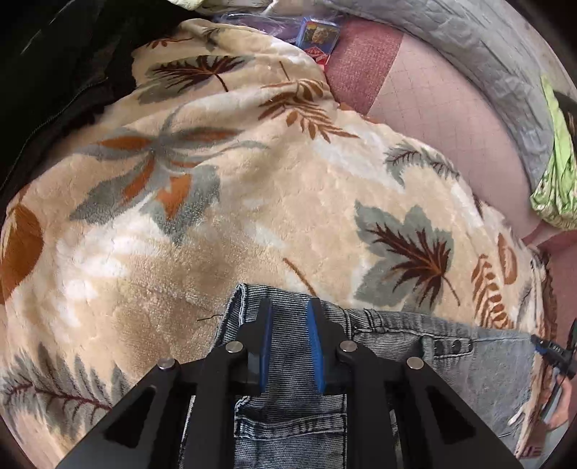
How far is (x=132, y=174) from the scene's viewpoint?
13.0 centimetres

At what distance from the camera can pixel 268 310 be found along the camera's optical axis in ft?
0.334

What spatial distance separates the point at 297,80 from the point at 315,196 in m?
0.183

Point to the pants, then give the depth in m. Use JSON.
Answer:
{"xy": [450, 364], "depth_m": 0.135}

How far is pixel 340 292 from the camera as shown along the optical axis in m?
0.152

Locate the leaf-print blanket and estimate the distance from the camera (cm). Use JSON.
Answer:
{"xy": [224, 224], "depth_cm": 13.5}

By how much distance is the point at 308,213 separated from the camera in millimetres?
171

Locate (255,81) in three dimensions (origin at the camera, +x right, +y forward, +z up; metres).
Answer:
(-0.037, 0.201, 0.193)

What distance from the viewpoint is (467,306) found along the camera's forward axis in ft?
0.622

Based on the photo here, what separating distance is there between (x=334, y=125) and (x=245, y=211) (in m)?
0.181

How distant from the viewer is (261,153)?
6.61 inches

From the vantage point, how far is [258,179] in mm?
160

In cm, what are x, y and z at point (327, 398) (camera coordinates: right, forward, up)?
(2.2, 10.2, -8.4)

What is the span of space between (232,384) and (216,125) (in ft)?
0.616

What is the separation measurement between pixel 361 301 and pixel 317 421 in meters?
0.091

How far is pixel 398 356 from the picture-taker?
0.122 m

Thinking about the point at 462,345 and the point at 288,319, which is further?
the point at 462,345

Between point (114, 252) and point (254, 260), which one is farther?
point (254, 260)

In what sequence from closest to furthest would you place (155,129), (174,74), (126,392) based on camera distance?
(126,392), (155,129), (174,74)
